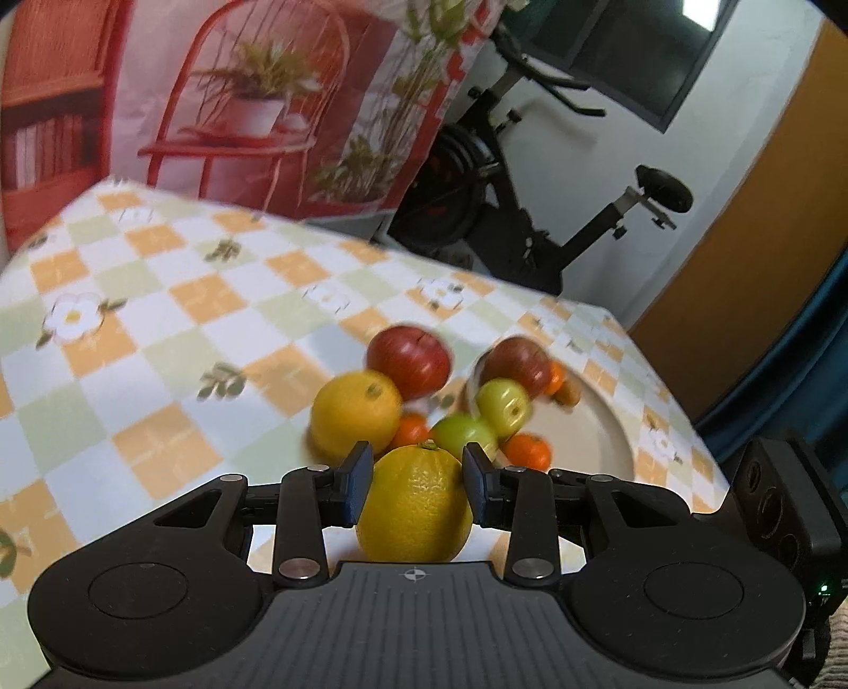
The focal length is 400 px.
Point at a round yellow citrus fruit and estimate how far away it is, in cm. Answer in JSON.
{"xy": [358, 405], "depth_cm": 22.1}
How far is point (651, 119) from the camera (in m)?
1.117
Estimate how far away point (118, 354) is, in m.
0.225
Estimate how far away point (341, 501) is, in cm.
10.1
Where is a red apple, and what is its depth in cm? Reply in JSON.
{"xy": [411, 355], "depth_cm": 27.7}
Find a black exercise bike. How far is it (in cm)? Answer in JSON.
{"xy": [443, 209], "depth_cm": 138.5}
